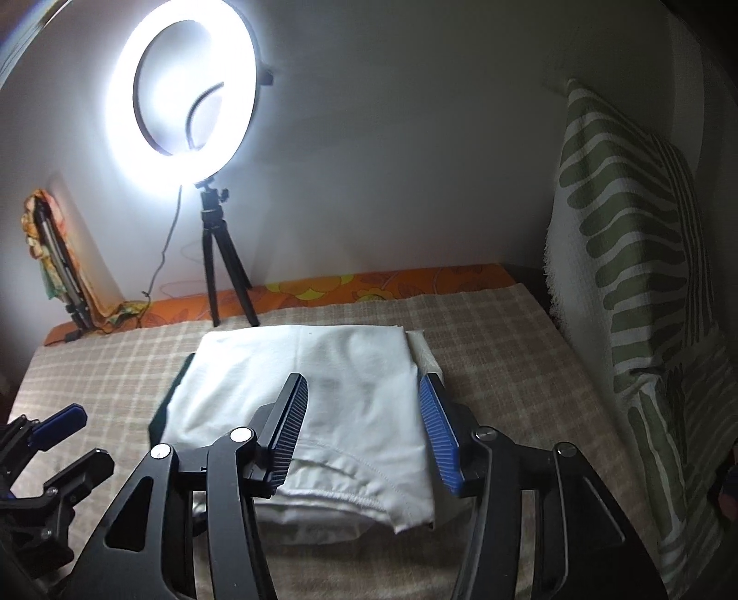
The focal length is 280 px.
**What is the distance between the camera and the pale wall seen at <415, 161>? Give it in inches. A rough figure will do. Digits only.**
15

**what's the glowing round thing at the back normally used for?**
it's a ring light, normally used to give even lighting for photos or videos.

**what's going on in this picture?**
black gripper jaws with blue pads are held over folded white fabric on a checked tablecloth, with a lit ring light on a tripod behind and a green and white patterned cushion or cloth on the right.

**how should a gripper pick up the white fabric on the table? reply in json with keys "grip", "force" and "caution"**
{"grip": "pinch an edge or fold between the jaws", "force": "light but firm enough that it doesn't slip", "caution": "lift slowly so it doesn't unfold or drag the other layers along"}

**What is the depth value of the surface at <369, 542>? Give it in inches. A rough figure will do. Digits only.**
7

